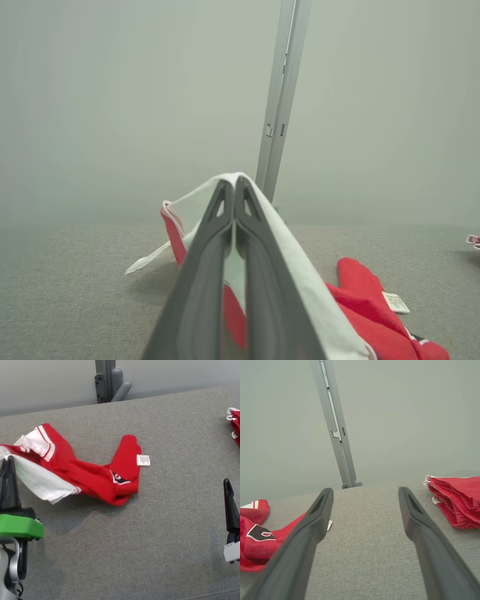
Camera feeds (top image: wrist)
> Relative to the camera, is the surface at (x=175, y=15) farther off than the surface at (x=336, y=27)?
No.
> Relative to the camera, is the surface at (x=361, y=164) farther off than the surface at (x=111, y=247)?
Yes.
> Relative to the camera, is the surface at (x=452, y=273) farther off than the surface at (x=373, y=25)?
No.
> Give the depth of the surface at (x=114, y=38) relative to the camera. Tell me briefly.
Estimated at 0.449 m.
